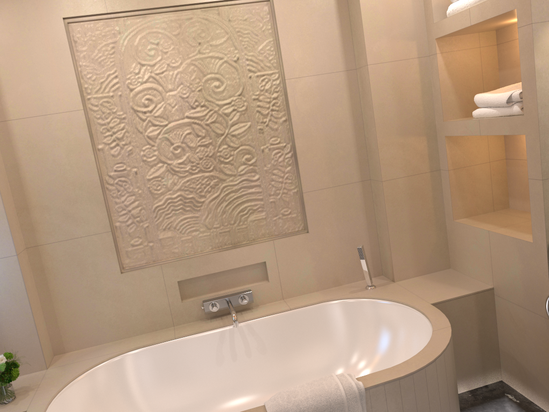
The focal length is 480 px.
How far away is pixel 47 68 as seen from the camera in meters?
2.34

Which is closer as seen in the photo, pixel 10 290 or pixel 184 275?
pixel 10 290

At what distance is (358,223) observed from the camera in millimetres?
2837

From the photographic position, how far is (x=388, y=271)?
283 cm

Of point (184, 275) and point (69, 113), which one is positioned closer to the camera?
point (69, 113)

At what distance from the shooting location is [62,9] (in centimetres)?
233

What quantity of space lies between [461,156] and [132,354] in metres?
2.09

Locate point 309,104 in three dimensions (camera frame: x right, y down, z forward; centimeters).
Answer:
(20, -57, 267)

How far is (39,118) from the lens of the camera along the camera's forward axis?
2.36 metres

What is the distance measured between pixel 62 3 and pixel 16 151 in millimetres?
760

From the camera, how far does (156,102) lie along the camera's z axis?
251 cm

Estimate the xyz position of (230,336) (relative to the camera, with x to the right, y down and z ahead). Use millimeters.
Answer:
(-238, 701, 2563)

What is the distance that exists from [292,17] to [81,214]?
1.54 m

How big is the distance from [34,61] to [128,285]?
48.1 inches

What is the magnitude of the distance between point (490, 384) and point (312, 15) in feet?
7.28

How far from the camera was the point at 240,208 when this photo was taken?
2688mm

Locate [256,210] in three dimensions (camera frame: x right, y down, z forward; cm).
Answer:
(-10, 3, 271)

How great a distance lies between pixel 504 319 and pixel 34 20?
2.78 metres

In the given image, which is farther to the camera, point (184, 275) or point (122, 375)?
point (184, 275)

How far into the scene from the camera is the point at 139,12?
95.2 inches

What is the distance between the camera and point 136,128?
250 centimetres
